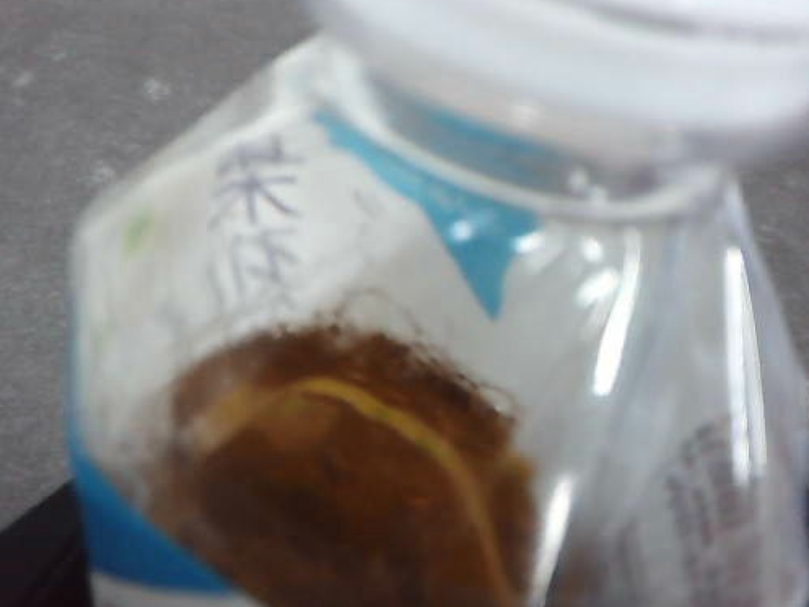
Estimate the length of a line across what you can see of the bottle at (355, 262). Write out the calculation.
Physical size ≈ 30.8 cm
Edges: (74, 262), (762, 262)
Apparent size = 762 − 74 = 688 px
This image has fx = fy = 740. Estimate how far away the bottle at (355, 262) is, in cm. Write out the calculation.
Distance from the camera = focal length × physical size / apparent size = 740 × 30.8 / 688 = 33.1 cm
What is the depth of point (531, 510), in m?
0.090
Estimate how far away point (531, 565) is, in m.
0.092
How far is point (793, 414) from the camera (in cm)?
28.6
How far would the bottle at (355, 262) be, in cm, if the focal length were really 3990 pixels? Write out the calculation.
Distance from the camera = focal length × physical size / apparent size = 3990 × 30.8 / 688 = 178.6 cm
